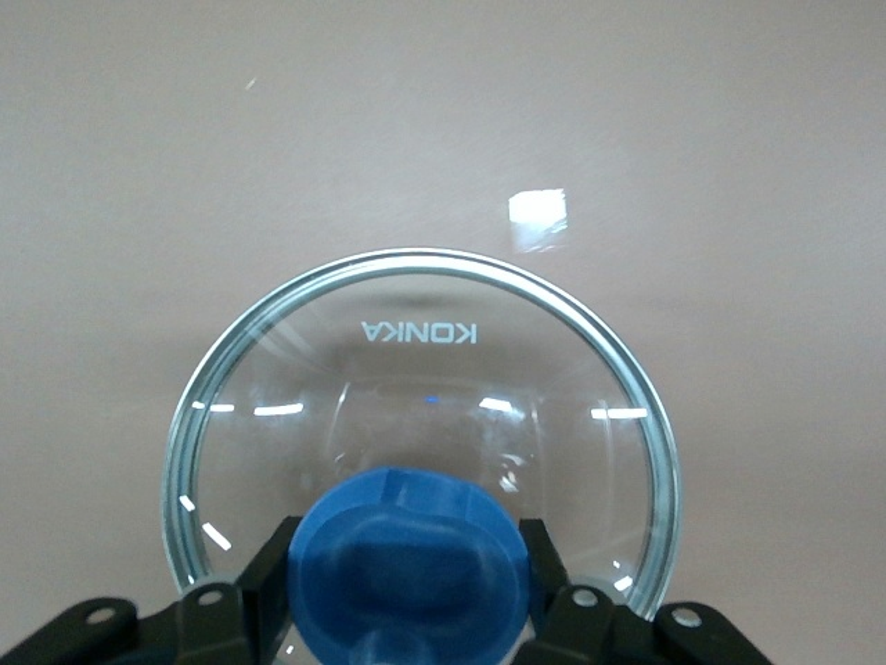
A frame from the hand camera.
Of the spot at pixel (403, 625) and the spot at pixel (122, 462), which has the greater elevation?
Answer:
It's the spot at pixel (403, 625).
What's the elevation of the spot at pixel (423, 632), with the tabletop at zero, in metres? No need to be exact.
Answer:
Its height is 0.16 m.
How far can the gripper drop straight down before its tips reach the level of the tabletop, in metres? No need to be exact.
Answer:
The tips are 0.13 m up.
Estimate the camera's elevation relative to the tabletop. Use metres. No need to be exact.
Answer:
The camera is at 0.28 m.
